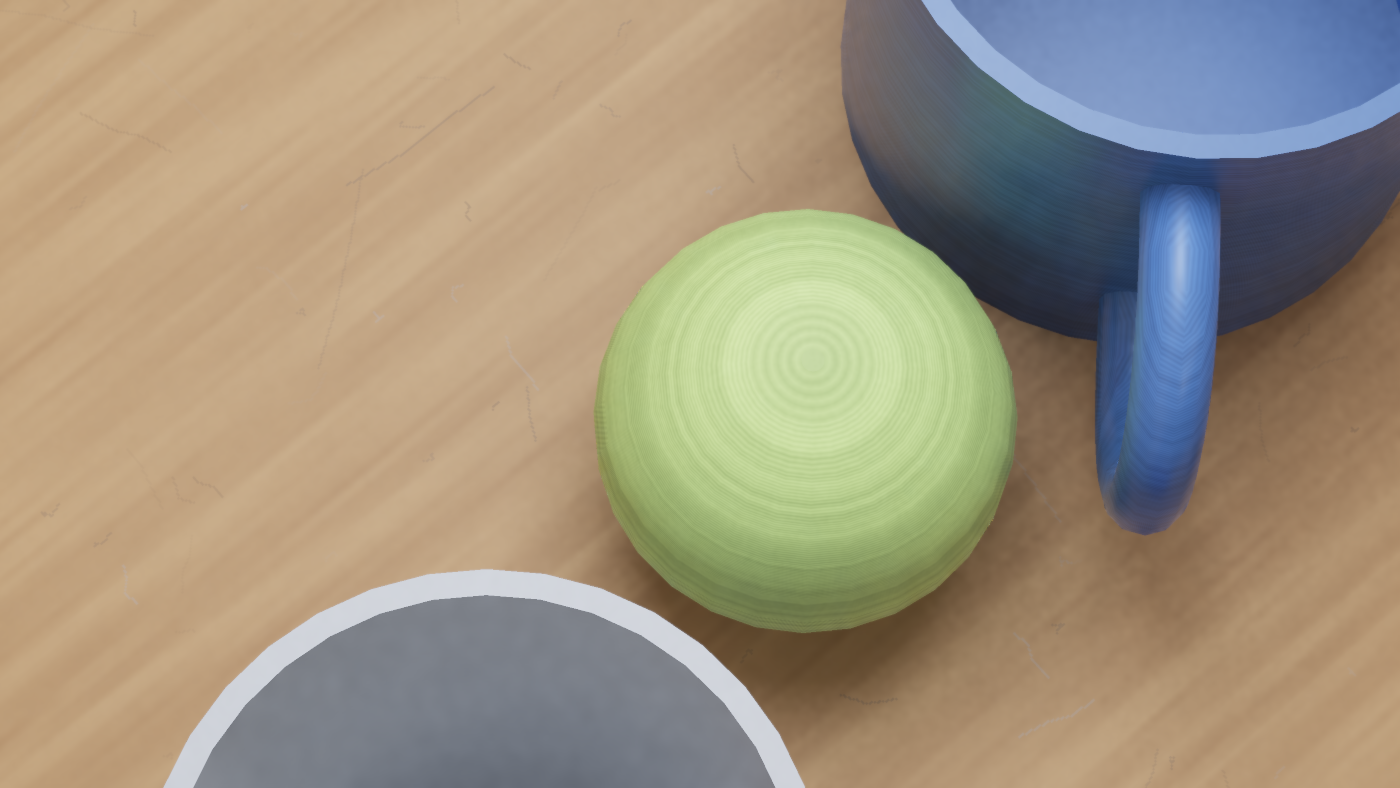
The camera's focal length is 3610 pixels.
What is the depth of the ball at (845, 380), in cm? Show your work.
True size ≈ 5.3 cm
Edge pixels: (656, 570), (953, 273)
Apparent size = √((953 - 656)² + (570 - 273)²) = 420 px
Distance = focal length × true size / apparent size = 3610 × 5.3 / 420 = 45.6 cm
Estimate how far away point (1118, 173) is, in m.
0.44
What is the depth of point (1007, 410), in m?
0.46
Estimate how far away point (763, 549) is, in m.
0.45
